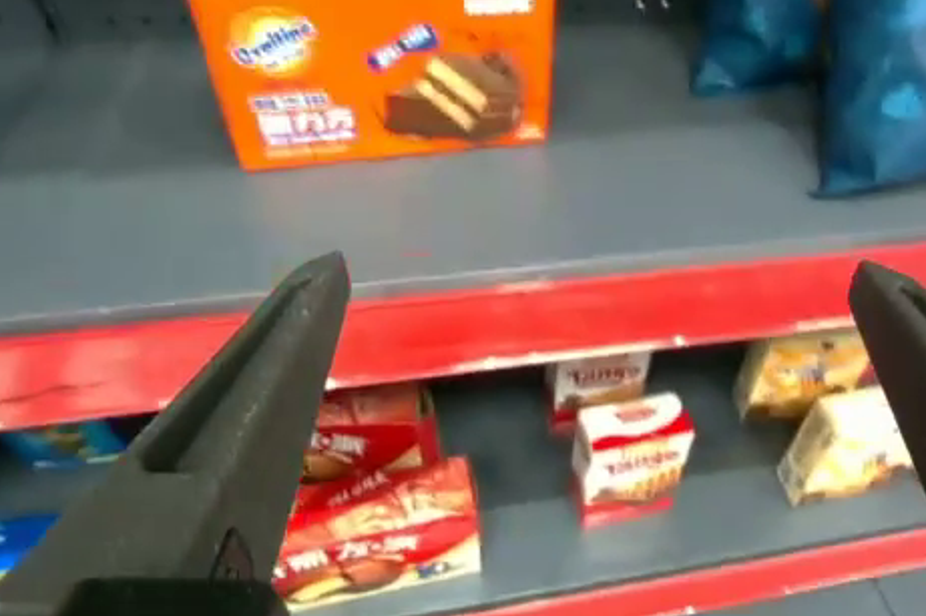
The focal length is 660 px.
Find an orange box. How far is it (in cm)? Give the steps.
Pixel: (370, 47)
Edge pixels: (207, 59), (554, 34)
Size in pixels = sqrt((554 - 207)^2 + (59 - 34)^2) = 348 px
Actual size: about 17.7 cm
Distance = focal length * actual size / size in pixels = 660 * 17.7 / 348 = 33.6 cm
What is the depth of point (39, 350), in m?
0.287
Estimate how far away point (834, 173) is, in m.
0.372
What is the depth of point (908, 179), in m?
0.363
